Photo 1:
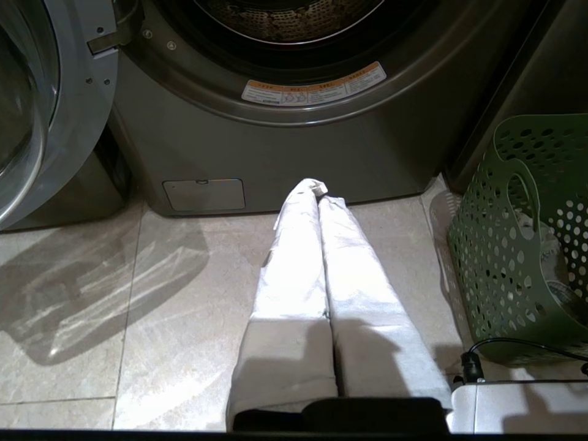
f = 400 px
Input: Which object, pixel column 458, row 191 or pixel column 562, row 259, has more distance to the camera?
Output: Pixel column 458, row 191
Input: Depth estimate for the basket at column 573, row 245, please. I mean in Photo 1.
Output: 80.9 centimetres
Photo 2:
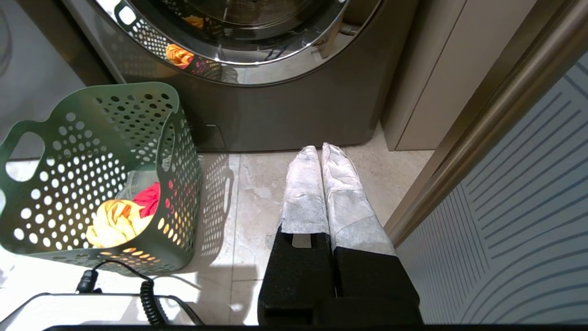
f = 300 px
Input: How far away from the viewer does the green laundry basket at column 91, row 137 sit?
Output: 72.5 centimetres
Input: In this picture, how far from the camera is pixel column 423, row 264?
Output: 57.0 centimetres
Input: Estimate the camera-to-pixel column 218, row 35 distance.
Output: 64.2 centimetres
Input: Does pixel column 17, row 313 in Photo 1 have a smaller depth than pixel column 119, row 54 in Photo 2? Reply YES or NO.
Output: NO
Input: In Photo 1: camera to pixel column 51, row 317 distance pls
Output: 78.7 centimetres
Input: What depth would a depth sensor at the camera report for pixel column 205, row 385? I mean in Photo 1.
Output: 73.3 centimetres
